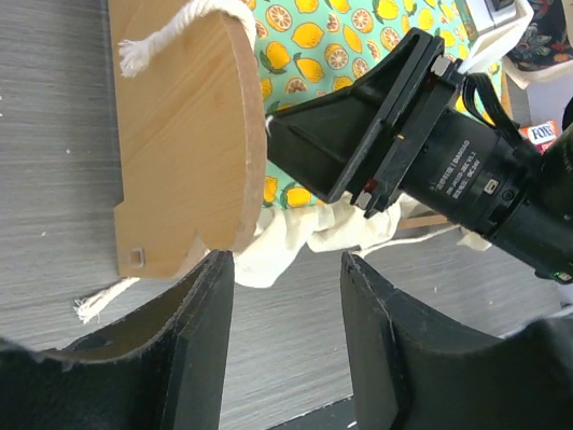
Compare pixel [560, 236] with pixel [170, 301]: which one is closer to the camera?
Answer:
pixel [170, 301]
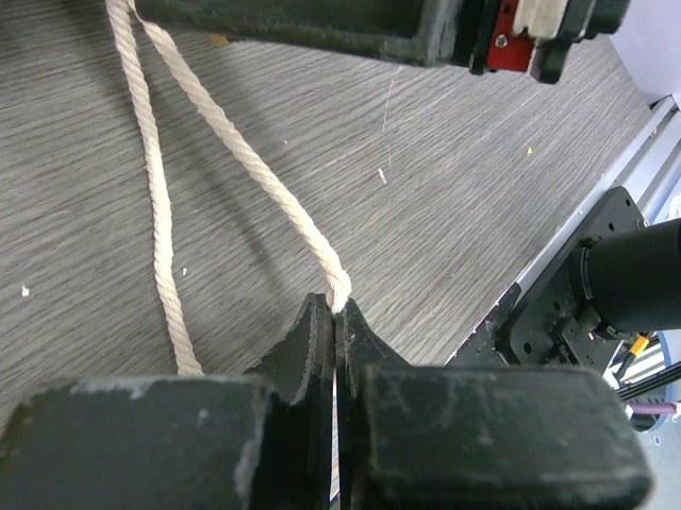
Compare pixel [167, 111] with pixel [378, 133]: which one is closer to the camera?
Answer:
pixel [167, 111]
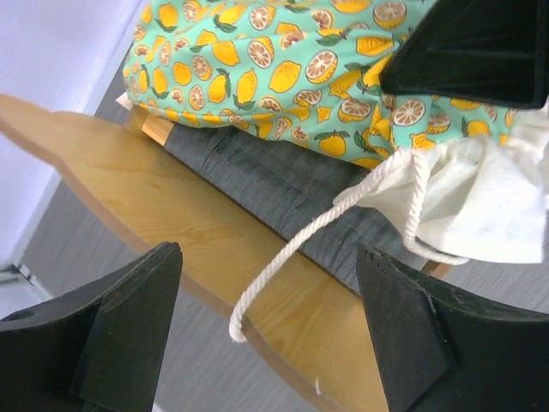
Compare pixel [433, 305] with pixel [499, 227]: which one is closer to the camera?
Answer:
pixel [433, 305]
